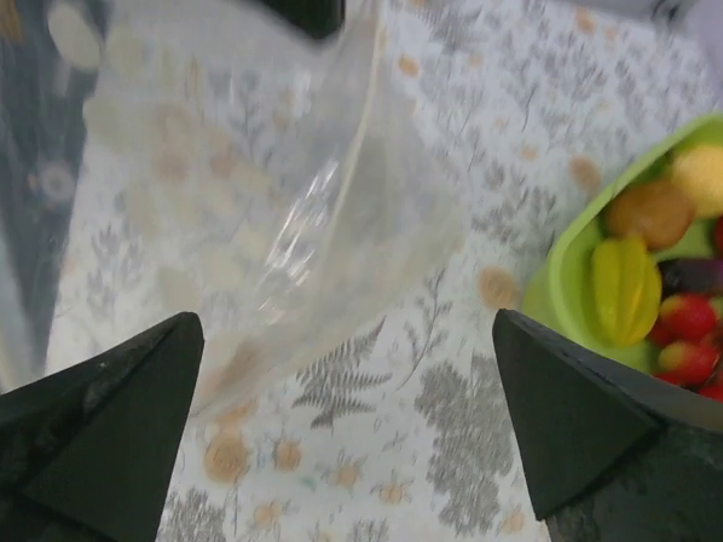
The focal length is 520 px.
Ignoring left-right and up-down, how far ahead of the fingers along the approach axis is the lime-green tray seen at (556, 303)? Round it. Roughly 13 centimeters ahead of the tips.
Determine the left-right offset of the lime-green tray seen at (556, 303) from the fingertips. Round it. About 14 centimeters right.
